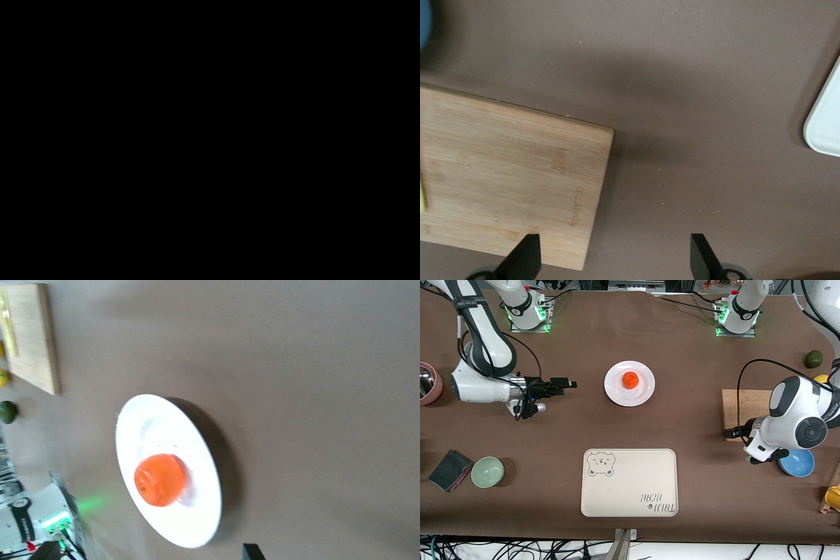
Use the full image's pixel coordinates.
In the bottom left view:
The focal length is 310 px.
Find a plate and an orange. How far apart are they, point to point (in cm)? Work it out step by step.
Plate: pixel (198, 520), depth ≈ 39.9 cm
Orange: pixel (158, 479), depth ≈ 39.0 cm
Gap across the image ≈ 7.4 cm
Depth gap = 39.9 - 39.0 = 0.9 cm
Straight-line distance = sqrt(gap across the image^2 + depth gap^2) = sqrt(7.4^2 + 0.9^2) = 7.5 cm
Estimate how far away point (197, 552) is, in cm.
47.2
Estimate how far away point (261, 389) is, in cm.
30.7
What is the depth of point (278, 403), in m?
0.296
